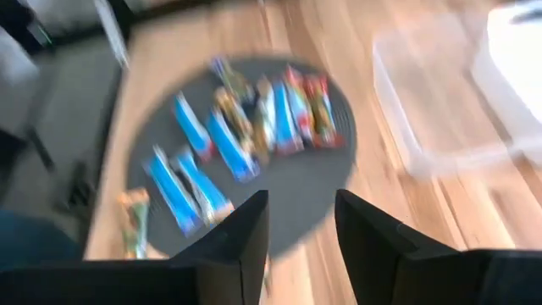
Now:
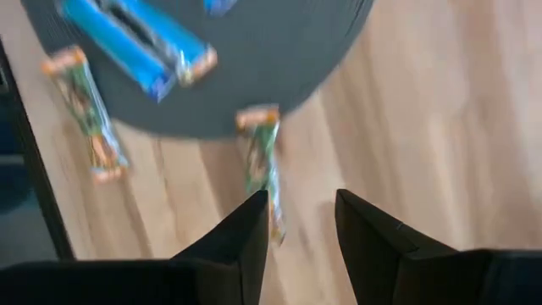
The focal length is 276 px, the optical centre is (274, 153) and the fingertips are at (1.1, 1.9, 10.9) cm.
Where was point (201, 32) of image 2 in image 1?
[226, 191]
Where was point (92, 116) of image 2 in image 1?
[135, 238]
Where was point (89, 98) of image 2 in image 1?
[139, 227]
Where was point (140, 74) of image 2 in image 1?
[179, 216]
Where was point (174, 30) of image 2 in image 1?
[209, 187]
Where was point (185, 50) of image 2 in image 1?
[212, 199]
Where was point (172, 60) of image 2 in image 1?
[202, 206]
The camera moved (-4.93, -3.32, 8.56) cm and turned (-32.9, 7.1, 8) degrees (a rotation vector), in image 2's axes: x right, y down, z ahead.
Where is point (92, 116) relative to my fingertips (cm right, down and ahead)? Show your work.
In image 1: (135, 238)
Lens distortion: small, but the shift is too small to rely on once the turn is undone
Depth ≈ 27.1 cm
Right of the camera ≈ -18.1 cm
Down from the camera ≈ -3.6 cm
Offset = (right, down, depth) − fingertips = (-18.1, -3.6, 27.1) − (1.1, 1.9, 10.9) = (-19.2, -5.5, 16.2) cm
Would closing now pinch that exact spot? no
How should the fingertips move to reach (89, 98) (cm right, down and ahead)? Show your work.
In image 1: (139, 227)
Lens distortion: small, but the shift is too small to rely on once the turn is undone
Depth ≈ 27.1 cm
Right of the camera ≈ -18.5 cm
Down from the camera ≈ -5.4 cm
Offset = (right, down, depth) − fingertips = (-18.5, -5.4, 27.1) − (1.1, 1.9, 10.9) = (-19.6, -7.3, 16.2) cm
Would closing now pinch that exact spot? no
